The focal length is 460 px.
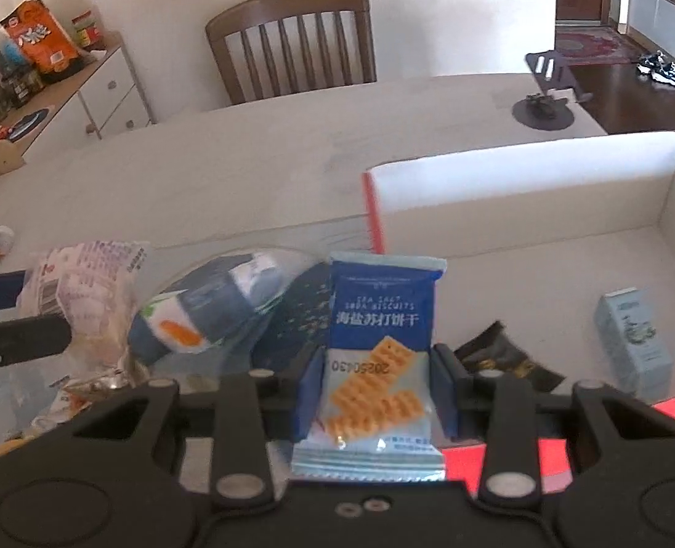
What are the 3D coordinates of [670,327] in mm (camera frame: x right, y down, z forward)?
(270, 48, 300)

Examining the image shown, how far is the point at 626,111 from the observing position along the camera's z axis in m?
1.750

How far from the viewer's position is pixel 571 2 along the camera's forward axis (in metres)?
2.377

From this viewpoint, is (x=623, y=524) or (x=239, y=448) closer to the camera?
(x=623, y=524)

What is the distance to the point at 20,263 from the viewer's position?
537 mm

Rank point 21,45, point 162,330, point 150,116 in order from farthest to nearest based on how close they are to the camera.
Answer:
point 150,116
point 21,45
point 162,330

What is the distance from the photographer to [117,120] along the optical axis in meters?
1.147

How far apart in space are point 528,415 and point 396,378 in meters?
0.070

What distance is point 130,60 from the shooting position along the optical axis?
47.72 inches

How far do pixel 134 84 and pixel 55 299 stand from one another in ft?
4.376

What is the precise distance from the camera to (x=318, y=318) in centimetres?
38.6

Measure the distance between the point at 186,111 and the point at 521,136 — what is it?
3.876 ft

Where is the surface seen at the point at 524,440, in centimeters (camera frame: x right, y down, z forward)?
(3.0, 2.8, 6.7)

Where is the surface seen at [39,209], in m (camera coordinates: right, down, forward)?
(-0.483, -0.095, 0.620)

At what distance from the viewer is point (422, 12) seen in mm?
1130

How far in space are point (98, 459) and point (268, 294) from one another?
296 millimetres

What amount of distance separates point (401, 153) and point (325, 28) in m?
0.840

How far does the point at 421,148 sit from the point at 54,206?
553mm

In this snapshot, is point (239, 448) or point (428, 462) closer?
point (239, 448)

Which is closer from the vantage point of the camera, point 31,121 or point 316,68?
point 31,121

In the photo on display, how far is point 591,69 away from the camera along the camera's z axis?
2054 millimetres

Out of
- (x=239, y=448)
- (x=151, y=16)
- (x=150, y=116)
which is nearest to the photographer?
(x=239, y=448)

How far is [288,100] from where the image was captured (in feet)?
2.170
